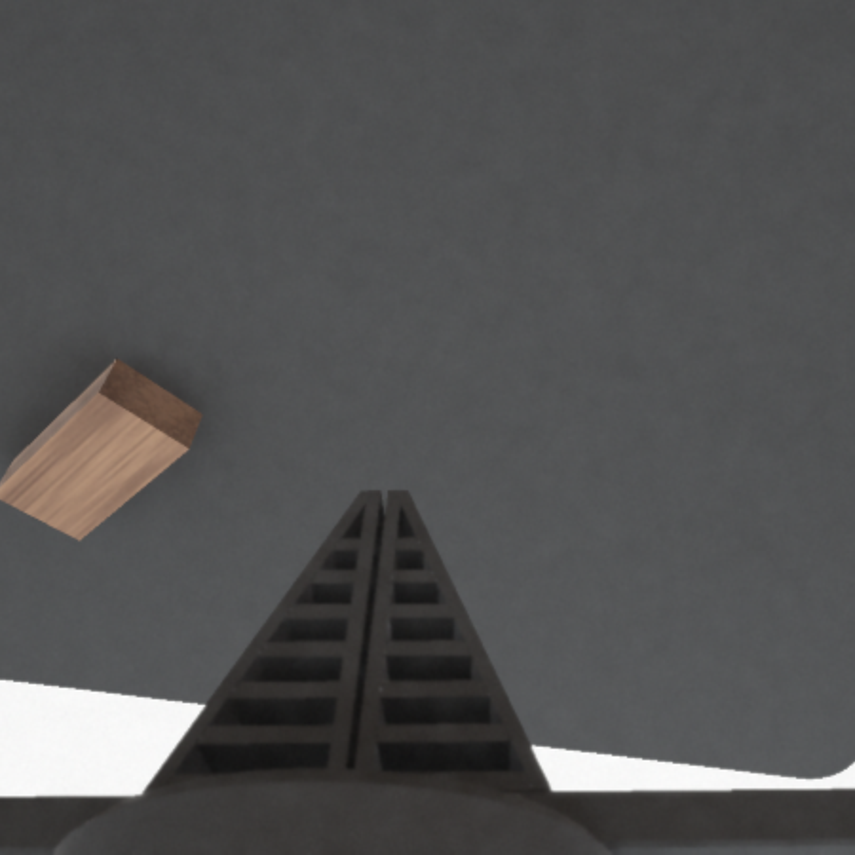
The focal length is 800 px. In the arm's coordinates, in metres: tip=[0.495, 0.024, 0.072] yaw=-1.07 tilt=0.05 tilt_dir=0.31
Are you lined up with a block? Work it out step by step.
Block: at (99, 451)
Where the gripper would land: (414, 280)
Offset right in the picture ≈ -0.079 m
Offset up in the picture ≈ -0.041 m
Picture right, in the arm's axes = (cos(yaw), sin(yaw)) = (cos(-1.07), sin(-1.07)) = (0.480, -0.877)
Picture up, in the arm's axes = (-sin(yaw), cos(yaw)) = (0.877, 0.480)
Move = offset right · picture right + offset up · picture up = -0.079 · (0.480, -0.877) + (-0.041) · (0.877, 0.480) = (-0.074, 0.050) m
Goal = tip + move = (0.495, 0.024) + (-0.074, 0.050) = (0.421, 0.074) m
Distance to move = √((-0.074)² + 0.050²) = 0.089 m
Lined up (within 0.02 m)? 0.089 ≥ 0.02, so no
